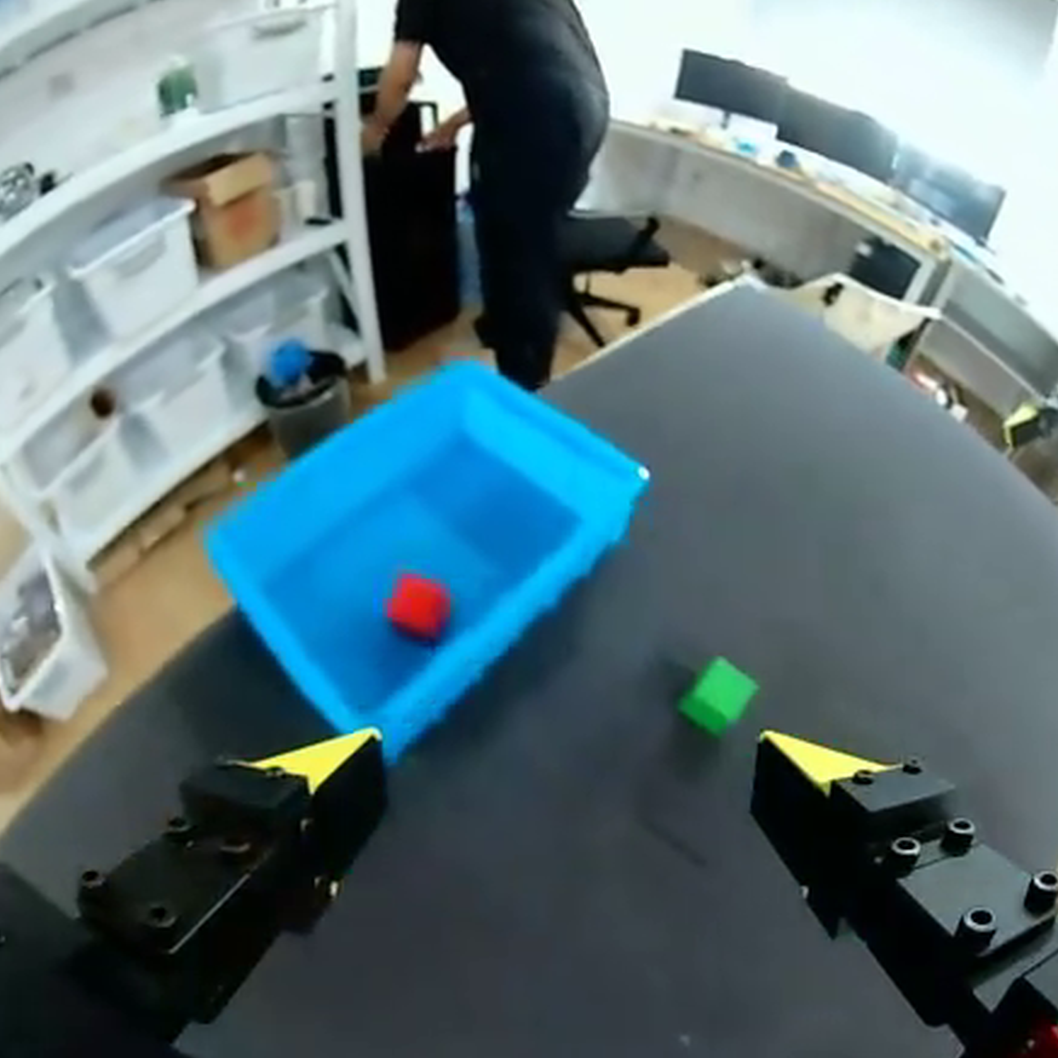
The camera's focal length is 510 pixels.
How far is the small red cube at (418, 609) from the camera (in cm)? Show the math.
Actual span ≈ 3.4 cm
Edges: (410, 634), (428, 579)
Apparent span = √((428 - 410)² + (634 - 579)²) = 58 px
Depth = focal length × actual span / apparent span = 510 × 3.4 / 58 = 29.9 cm
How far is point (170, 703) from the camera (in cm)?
25.4
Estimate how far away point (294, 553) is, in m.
0.316
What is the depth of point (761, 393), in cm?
50.4
